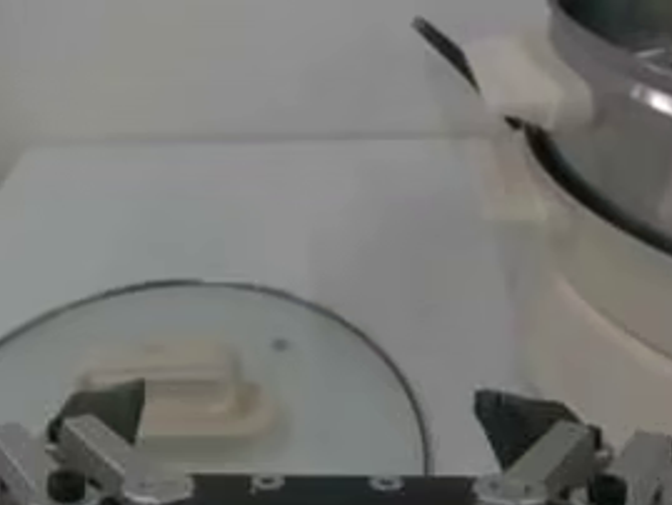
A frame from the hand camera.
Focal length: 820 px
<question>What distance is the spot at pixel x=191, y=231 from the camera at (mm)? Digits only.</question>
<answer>625</answer>
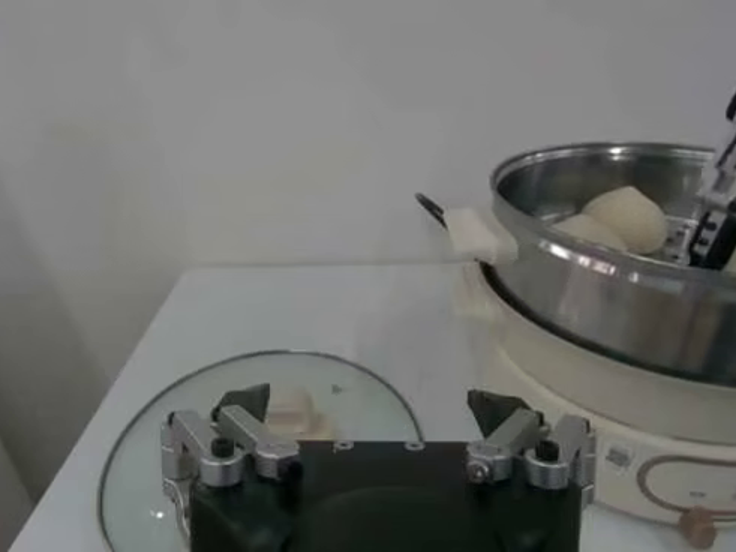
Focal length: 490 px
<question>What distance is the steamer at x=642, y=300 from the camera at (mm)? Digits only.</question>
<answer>319</answer>
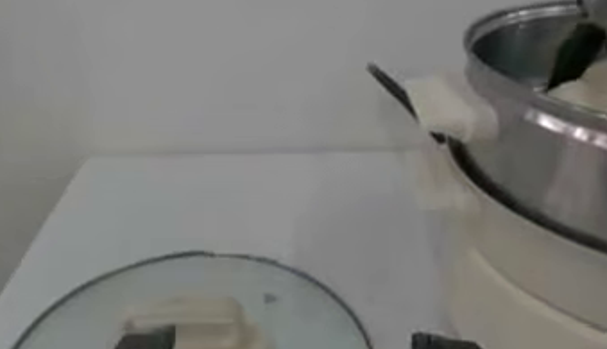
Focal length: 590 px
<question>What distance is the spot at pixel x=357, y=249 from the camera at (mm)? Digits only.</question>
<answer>580</answer>
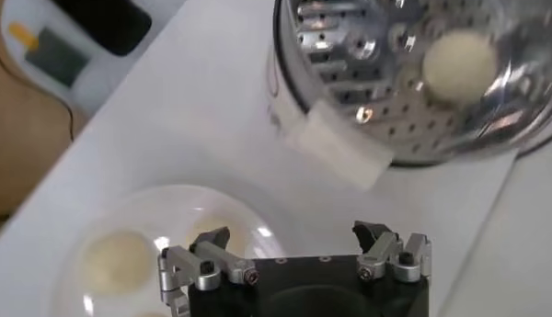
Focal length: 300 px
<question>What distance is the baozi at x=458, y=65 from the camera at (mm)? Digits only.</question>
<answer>311</answer>
